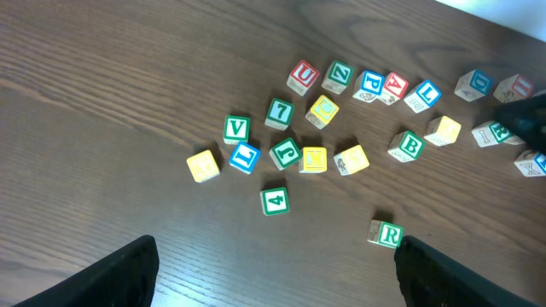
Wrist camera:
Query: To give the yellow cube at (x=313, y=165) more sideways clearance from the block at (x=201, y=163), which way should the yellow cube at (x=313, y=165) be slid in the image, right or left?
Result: right
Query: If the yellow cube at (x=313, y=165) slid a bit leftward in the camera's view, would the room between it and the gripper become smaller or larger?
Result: smaller
